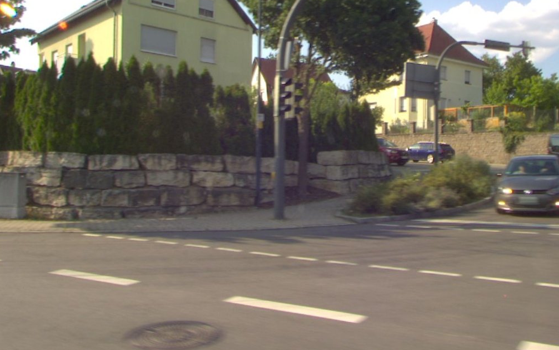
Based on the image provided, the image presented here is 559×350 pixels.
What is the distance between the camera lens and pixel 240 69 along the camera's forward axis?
3565 cm

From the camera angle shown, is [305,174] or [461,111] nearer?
[305,174]

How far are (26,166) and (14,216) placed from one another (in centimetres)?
182

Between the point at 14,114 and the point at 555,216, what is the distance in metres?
16.3

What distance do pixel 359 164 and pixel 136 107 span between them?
8.57 meters

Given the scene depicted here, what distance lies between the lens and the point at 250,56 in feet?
119

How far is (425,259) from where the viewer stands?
8.26m

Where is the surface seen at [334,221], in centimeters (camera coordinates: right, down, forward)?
(130, 105, 1304)

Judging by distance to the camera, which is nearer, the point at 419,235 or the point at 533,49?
the point at 419,235

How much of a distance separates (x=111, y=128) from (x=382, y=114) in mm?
37800

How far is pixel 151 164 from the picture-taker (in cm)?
1480

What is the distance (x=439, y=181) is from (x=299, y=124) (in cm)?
619

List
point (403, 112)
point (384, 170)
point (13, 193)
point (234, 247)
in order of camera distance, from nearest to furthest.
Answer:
1. point (234, 247)
2. point (13, 193)
3. point (384, 170)
4. point (403, 112)

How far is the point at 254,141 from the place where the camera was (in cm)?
1684

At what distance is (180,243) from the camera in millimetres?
9932

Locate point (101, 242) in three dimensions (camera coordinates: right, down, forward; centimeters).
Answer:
(-329, 119, 1017)

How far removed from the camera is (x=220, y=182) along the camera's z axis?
15517 millimetres

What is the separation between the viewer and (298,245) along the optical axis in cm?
966

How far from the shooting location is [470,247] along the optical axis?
9283 mm

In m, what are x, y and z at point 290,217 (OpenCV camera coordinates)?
(0.28, 1.01, 13.53)

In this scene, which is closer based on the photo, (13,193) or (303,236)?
(303,236)

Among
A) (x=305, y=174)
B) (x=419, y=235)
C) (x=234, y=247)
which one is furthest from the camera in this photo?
(x=305, y=174)

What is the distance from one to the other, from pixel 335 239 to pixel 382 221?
9.77 feet
